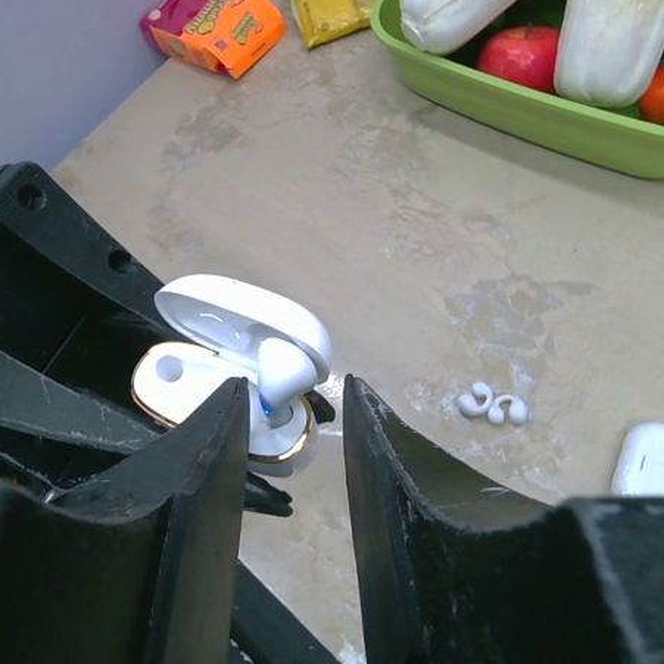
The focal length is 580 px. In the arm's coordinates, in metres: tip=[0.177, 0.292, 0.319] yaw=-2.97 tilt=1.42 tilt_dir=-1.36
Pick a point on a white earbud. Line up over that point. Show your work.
White earbud: pixel (284, 368)
Going straight down, the gripper lands at: (293, 389)
Offset right in the image ≈ 0.000 m
Offset up in the image ≈ 0.003 m
Image right, in the arm's axes = (cos(yaw), sin(yaw)) = (cos(-2.97), sin(-2.97)) = (-0.985, -0.171)
Image up, in the arm's axes = (-sin(yaw), cos(yaw)) = (0.171, -0.985)
Move = offset right × image right + offset up × image up = 0.000 × (-0.985, -0.171) + 0.003 × (0.171, -0.985) = (0.001, -0.003) m
Goal = tip + move = (0.177, 0.292) + (0.001, -0.003) = (0.178, 0.289) m
Length of the move = √(0.001² + (-0.003)²) = 0.003 m
Lined up before moving (within 0.02 m)? 0.003 < 0.02, so yes
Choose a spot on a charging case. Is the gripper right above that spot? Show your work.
Charging case: pixel (223, 314)
Going straight down, the gripper lands at: (293, 389)
Offset right in the image ≈ -0.016 m
Offset up in the image ≈ 0.018 m
Image right, in the arm's axes = (cos(yaw), sin(yaw)) = (cos(-2.97), sin(-2.97)) = (-0.985, -0.171)
Image up, in the arm's axes = (-sin(yaw), cos(yaw)) = (0.171, -0.985)
Move = offset right × image right + offset up × image up = -0.016 × (-0.985, -0.171) + 0.018 × (0.171, -0.985) = (0.019, -0.015) m
Goal = tip + move = (0.177, 0.292) + (0.019, -0.015) = (0.196, 0.277) m
Length of the move = √(0.019² + (-0.015)²) = 0.024 m
Lined up (within 0.02 m)? 0.024 ≥ 0.02, so no
